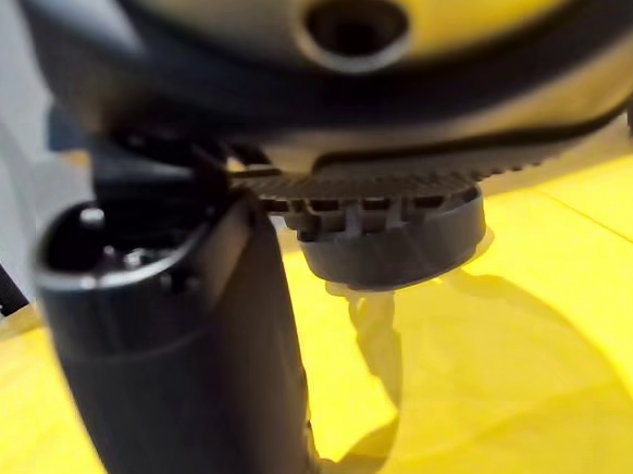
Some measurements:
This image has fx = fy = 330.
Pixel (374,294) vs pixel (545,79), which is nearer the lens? Pixel (545,79)
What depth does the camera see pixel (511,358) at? 0.122 m
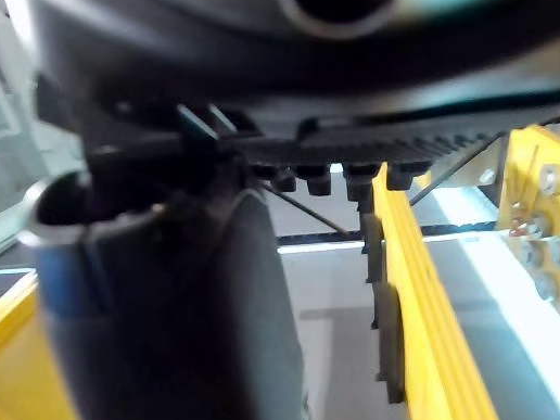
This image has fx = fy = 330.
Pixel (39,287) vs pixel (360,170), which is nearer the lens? Pixel (39,287)
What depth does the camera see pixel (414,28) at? 0.041 m
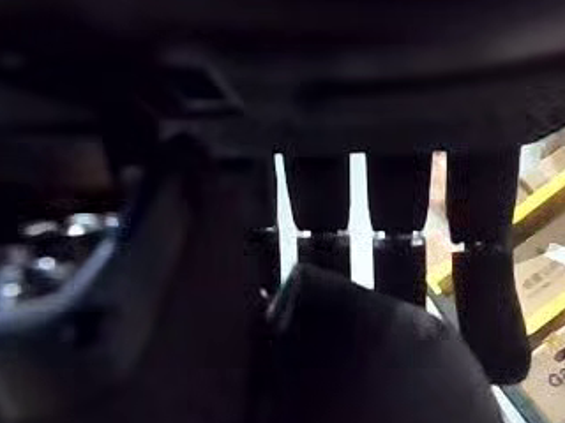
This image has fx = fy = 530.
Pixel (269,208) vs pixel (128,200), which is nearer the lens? Pixel (128,200)
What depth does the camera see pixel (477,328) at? 0.132 m
